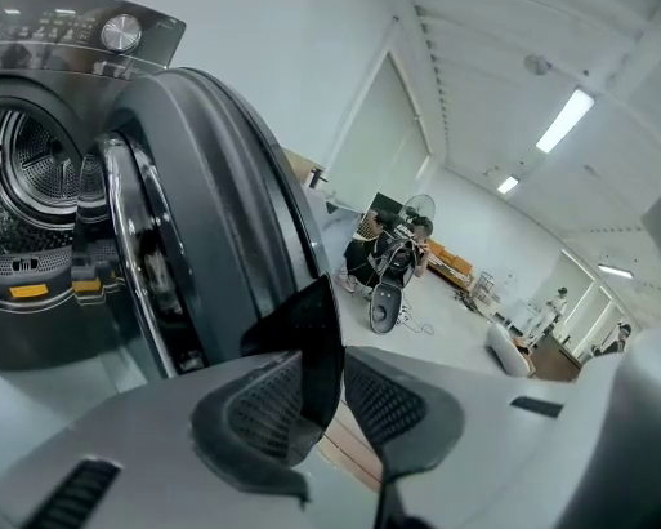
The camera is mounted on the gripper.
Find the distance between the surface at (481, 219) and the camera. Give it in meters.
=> Approximately 4.15 m.
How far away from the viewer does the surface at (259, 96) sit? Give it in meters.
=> Approximately 0.88 m.
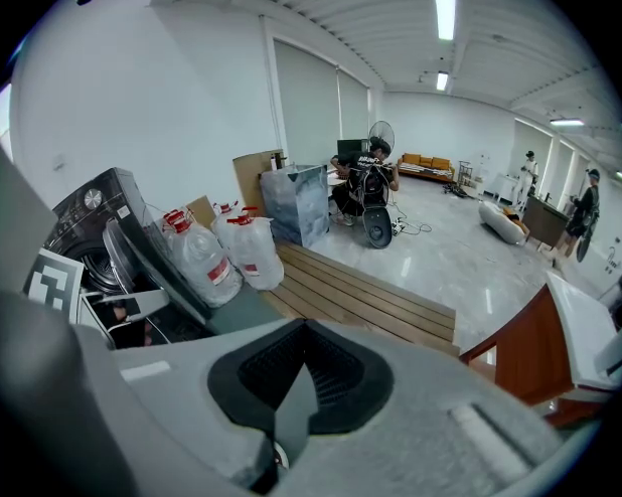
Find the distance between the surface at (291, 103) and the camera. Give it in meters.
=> Approximately 1.43 m.
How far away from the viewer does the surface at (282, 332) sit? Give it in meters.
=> Approximately 0.09 m.
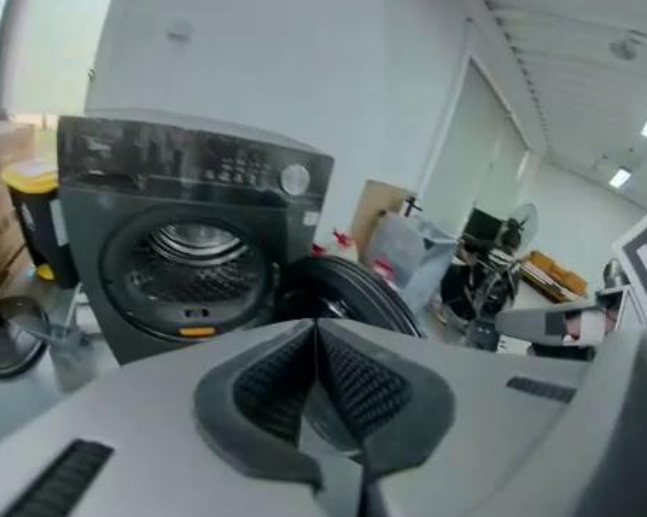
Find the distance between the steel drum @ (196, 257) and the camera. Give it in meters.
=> Approximately 0.54 m.
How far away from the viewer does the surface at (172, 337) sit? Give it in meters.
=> Approximately 0.55 m.
